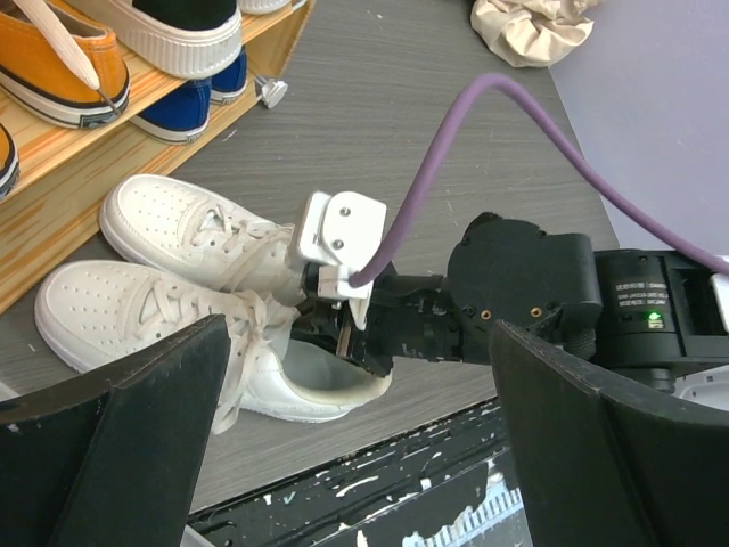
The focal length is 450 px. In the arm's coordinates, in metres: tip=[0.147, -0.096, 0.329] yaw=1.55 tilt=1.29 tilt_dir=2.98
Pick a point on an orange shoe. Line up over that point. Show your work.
Orange shoe: at (62, 63)
Spot straight below the gripper: (204, 404)
Gap right in the image: about -0.131 m
Gap up in the image: about 0.159 m
Image right, in the arm's axes = (cos(yaw), sin(yaw)) = (cos(1.55), sin(1.55)) = (0.021, 1.000)
Image up, in the arm's axes = (-sin(yaw), cos(yaw)) = (-1.000, 0.021)
Move = gap right * image right + gap up * image up = -0.131 * (0.021, 1.000) + 0.159 * (-1.000, 0.021) = (-0.162, -0.128) m
Goal = tip + move = (0.147, -0.096) + (-0.162, -0.128) = (-0.015, -0.224) m
Length of the move = sqrt((-0.162)^2 + (-0.128)^2) = 0.206 m
Lined up before moving (within 0.02 m)? 0.206 >= 0.02, so no
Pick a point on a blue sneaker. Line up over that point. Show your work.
Blue sneaker: at (175, 120)
Spot straight below the gripper: (204, 404)
Gap right in the image: about -0.071 m
Gap up in the image: about 0.259 m
Image right, in the arm's axes = (cos(yaw), sin(yaw)) = (cos(1.55), sin(1.55)) = (0.021, 1.000)
Image up, in the arm's axes = (-sin(yaw), cos(yaw)) = (-1.000, 0.021)
Move = gap right * image right + gap up * image up = -0.071 * (0.021, 1.000) + 0.259 * (-1.000, 0.021) = (-0.260, -0.066) m
Goal = tip + move = (0.147, -0.096) + (-0.260, -0.066) = (-0.113, -0.162) m
Length of the move = sqrt((-0.260)^2 + (-0.066)^2) = 0.268 m
Lined up before moving (within 0.02 m)? 0.268 >= 0.02, so no
